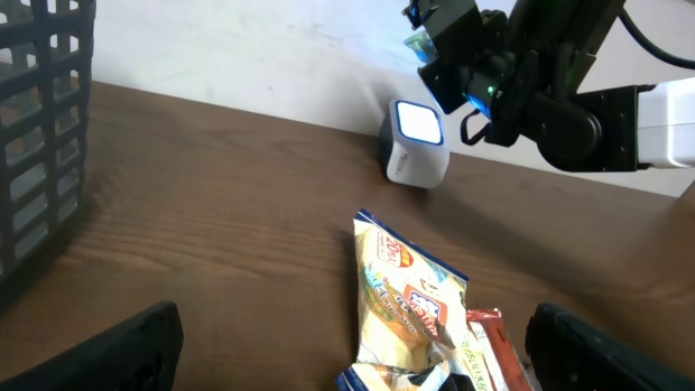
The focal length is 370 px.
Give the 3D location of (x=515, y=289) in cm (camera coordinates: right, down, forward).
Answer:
(18.6, 10.4, 39.9)

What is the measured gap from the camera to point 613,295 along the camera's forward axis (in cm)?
44.5

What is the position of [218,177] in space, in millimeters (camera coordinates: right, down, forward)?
(-146, -20, 413)

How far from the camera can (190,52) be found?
0.517m

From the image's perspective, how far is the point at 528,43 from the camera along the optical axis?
286 mm

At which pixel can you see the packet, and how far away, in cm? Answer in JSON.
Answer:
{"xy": [417, 43], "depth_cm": 38.9}

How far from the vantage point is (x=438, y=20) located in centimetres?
35.0

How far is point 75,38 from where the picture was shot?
0.229 metres

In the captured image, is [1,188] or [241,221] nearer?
[1,188]

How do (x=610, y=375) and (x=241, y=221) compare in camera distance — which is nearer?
(x=610, y=375)

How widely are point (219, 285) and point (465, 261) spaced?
0.269 m

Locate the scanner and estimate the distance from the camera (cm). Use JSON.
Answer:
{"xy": [417, 143], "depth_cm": 49.7}

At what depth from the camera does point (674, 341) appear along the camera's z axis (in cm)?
40.4

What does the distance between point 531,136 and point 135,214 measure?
349 mm

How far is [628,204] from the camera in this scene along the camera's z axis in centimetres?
73.6

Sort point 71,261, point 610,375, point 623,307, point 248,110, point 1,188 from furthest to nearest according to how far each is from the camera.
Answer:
point 248,110, point 623,307, point 71,261, point 1,188, point 610,375

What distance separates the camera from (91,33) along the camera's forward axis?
227 millimetres

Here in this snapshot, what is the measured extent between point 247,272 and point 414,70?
0.426 m

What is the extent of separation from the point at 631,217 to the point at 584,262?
29.7 cm
